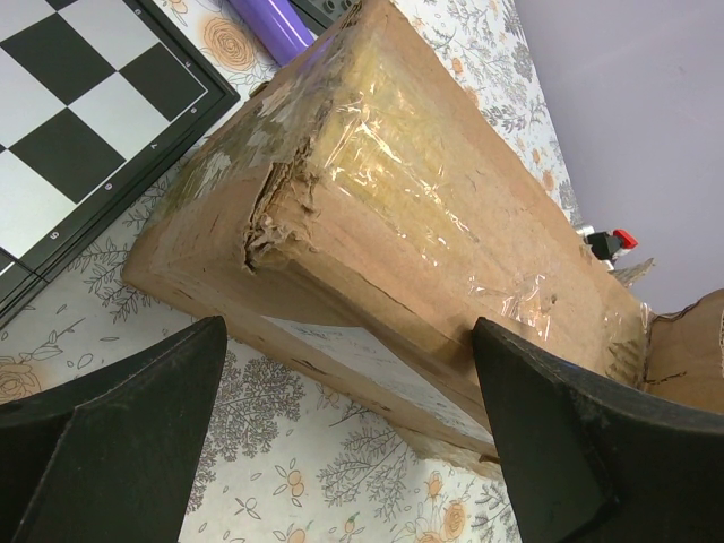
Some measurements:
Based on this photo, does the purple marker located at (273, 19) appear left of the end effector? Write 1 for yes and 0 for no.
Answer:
1
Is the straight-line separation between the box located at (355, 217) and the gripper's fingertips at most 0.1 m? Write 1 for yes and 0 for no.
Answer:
1
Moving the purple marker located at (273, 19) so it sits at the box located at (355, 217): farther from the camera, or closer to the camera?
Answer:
closer
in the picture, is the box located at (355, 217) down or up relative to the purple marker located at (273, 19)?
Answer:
down
